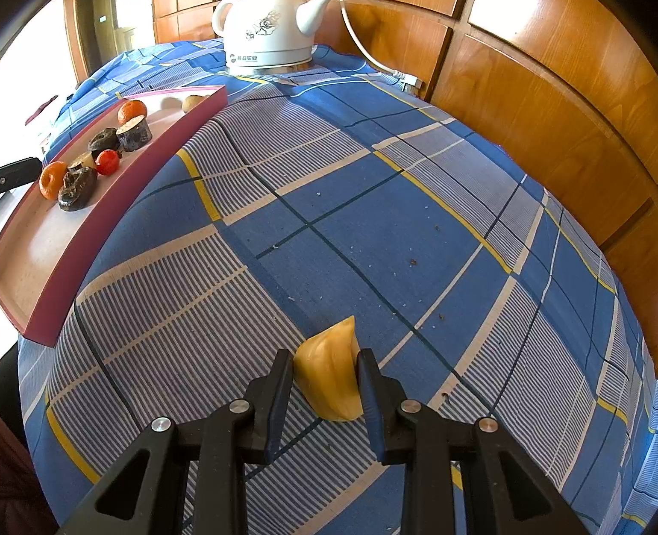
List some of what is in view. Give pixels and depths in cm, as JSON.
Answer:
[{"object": "yellow fruit wedge", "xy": [330, 369], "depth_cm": 10.6}, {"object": "blue plaid cloth", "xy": [373, 210], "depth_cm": 19.3}]

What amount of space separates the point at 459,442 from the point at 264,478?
93 millimetres

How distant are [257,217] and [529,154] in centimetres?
40.0

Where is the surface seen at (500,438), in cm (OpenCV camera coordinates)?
(5.3, 5.1, 5.4)

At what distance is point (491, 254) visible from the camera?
0.190m

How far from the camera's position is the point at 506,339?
0.501ft

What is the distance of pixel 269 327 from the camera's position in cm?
13.7

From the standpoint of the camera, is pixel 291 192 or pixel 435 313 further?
pixel 291 192

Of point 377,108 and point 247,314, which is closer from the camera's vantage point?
point 247,314

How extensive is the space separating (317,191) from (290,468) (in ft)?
0.597

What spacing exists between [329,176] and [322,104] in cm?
13.3

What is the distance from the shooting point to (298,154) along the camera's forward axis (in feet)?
0.706

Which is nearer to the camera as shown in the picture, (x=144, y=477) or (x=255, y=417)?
(x=144, y=477)

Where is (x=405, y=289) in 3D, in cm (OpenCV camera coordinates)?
(4.9, 1.4, 16.2)

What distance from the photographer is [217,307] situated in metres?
0.137

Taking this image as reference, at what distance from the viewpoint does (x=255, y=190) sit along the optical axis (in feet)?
0.613

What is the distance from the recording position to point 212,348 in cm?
12.5

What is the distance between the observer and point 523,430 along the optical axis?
0.388 ft
